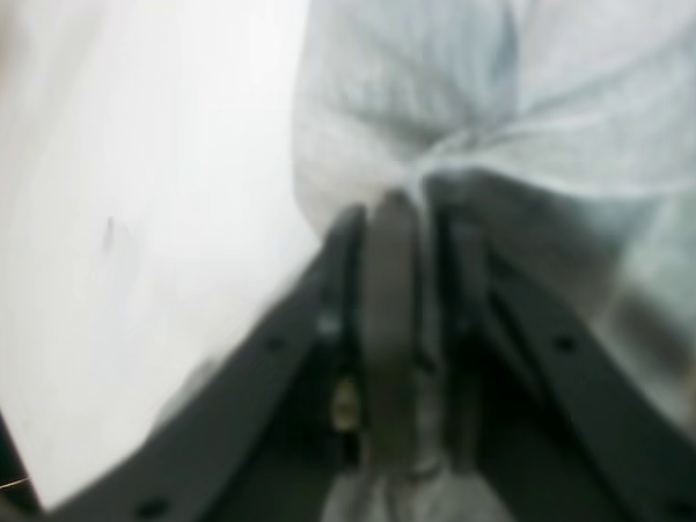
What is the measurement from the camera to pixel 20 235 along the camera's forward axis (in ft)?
0.99

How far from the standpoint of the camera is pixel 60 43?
315 mm

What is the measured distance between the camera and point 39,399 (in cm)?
26.6

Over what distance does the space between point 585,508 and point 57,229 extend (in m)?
0.27

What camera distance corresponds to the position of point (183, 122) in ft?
0.81

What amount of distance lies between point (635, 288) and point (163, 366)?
0.16m

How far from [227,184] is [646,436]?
0.18m

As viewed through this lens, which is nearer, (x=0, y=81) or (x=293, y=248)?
(x=293, y=248)

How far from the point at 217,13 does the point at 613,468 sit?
9.17 inches

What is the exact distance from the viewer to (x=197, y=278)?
0.23m

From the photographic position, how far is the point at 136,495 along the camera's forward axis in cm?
6.2

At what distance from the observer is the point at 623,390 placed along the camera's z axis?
0.230ft

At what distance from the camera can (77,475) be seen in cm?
24.2

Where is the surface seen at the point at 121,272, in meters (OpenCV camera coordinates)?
(-0.084, 0.005, 0.252)

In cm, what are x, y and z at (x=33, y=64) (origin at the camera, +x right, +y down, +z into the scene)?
(-14.8, -9.3, 32.6)

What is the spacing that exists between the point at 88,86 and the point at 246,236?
5.05 inches

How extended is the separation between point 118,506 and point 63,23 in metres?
0.31

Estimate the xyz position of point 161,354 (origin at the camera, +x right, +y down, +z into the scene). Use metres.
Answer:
(-0.064, 0.033, 0.229)

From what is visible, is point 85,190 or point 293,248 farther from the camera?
point 85,190

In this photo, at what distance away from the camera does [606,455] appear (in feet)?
0.20
